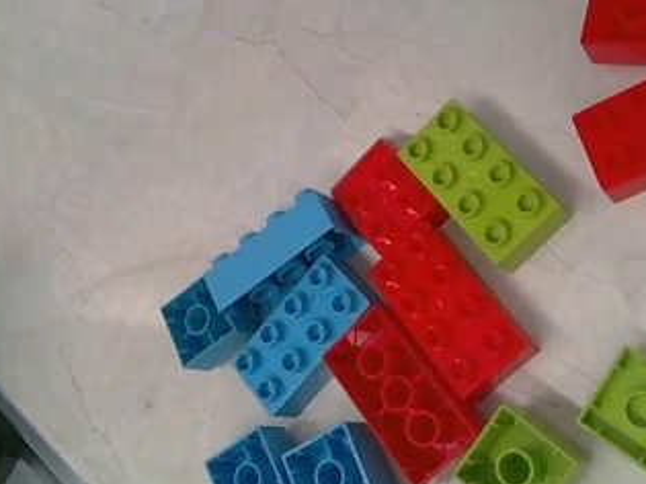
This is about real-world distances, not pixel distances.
| point (411,265) to point (618,247) straight line | 7.6cm. |
| dist point (228,93) to point (407,425) | 19.4cm. |
| point (618,247) depth value | 29.1cm. |
| point (286,122) distance from viewpoint | 38.1cm. |
| depth of point (411,265) | 31.3cm. |
| estimated depth of point (267,462) | 32.9cm. |
